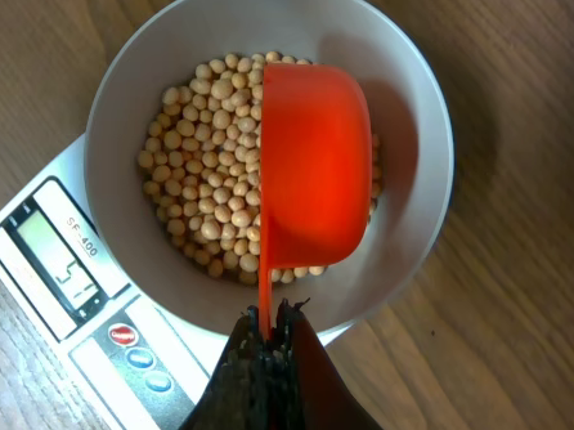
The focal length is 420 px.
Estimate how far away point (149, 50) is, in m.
0.146
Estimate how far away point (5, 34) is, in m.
0.232
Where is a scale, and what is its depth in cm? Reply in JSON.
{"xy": [137, 355], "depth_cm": 20.5}
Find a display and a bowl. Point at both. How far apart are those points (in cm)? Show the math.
Display: pixel (71, 277), depth ≈ 20.8 cm
Bowl: pixel (294, 16), depth ≈ 14.7 cm
Offset in the image plane ≈ 14.9 cm
Depth offset = 20.8 − 14.7 = 6.1 cm
Total distance = √(offset in the image plane² + depth offset²) = √(14.9² + 6.1²) = 16.1 cm
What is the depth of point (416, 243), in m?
0.135
